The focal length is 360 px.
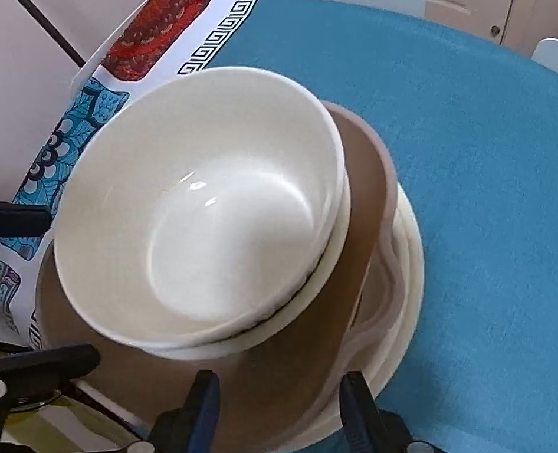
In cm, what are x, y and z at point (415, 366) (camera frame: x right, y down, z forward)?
(6.2, 6.1, 14.6)

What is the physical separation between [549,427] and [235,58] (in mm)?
293

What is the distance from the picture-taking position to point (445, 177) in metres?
0.176

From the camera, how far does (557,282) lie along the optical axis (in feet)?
0.471

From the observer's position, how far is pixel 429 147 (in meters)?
0.184

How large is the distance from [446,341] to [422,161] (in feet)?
0.306

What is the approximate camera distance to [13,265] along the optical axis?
0.218 metres

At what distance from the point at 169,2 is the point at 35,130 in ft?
1.555

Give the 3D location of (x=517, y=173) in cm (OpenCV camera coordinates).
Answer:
(13.1, -3.5, 16.8)

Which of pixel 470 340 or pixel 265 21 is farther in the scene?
pixel 265 21

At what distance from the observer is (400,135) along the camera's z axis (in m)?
0.190

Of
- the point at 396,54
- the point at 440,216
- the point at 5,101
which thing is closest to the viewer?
the point at 440,216

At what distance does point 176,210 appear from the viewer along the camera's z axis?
163 millimetres

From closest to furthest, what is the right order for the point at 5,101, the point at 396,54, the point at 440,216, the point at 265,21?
the point at 440,216, the point at 396,54, the point at 265,21, the point at 5,101

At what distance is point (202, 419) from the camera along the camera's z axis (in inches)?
3.24

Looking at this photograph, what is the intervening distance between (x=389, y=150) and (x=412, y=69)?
0.067 metres

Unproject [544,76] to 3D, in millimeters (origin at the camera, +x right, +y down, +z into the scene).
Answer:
(183, -114, 188)

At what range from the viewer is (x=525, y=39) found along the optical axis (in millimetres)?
190

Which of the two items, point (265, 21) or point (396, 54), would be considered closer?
point (396, 54)

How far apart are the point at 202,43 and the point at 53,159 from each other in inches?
5.71

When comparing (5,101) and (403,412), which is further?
(5,101)

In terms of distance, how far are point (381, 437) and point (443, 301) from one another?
9.7 cm

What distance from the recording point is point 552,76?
18.7 cm
